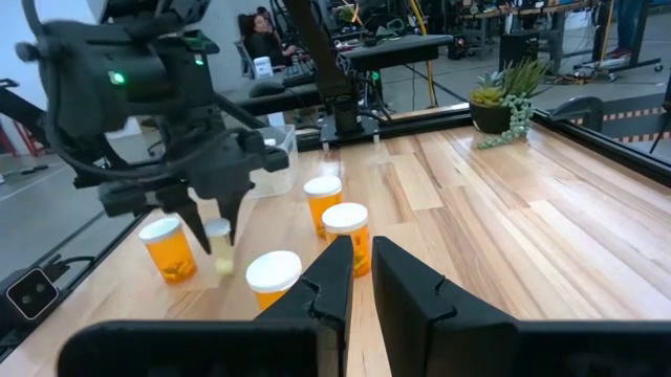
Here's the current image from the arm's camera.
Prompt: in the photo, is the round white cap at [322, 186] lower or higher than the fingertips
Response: higher

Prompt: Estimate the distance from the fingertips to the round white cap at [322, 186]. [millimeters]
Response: 299 millimeters

